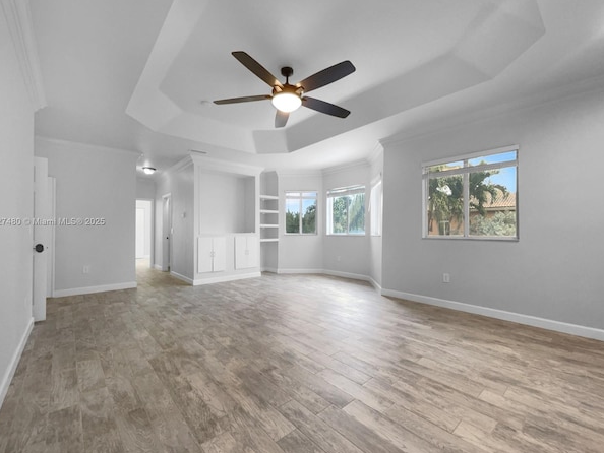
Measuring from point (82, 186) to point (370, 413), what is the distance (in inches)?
224

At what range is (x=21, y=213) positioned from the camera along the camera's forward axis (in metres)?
2.36

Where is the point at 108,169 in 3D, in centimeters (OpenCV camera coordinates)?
(-369, -110, 499)

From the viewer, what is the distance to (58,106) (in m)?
3.35

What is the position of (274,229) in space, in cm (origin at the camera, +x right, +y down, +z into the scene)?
(-77, 6, 721)

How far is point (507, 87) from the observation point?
2955 mm

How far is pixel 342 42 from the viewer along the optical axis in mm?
2560

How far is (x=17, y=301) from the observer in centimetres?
227

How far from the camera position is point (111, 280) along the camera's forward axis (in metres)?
5.01

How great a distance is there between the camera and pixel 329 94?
353cm

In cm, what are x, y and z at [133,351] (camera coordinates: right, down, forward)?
(-157, 117, 248)

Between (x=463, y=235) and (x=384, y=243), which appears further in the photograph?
(x=384, y=243)

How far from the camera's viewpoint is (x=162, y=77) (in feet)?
10.2

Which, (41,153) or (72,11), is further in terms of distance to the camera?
(41,153)

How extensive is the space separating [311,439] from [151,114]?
4261 millimetres

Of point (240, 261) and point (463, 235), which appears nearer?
point (463, 235)

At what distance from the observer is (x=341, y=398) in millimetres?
1824

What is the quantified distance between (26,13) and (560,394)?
481 cm

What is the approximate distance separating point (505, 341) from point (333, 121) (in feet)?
11.8

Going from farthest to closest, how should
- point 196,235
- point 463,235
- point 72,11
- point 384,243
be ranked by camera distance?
point 196,235
point 384,243
point 463,235
point 72,11

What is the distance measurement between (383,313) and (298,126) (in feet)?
11.2

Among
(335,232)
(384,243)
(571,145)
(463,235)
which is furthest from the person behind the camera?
(335,232)

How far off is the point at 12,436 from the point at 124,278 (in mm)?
4142
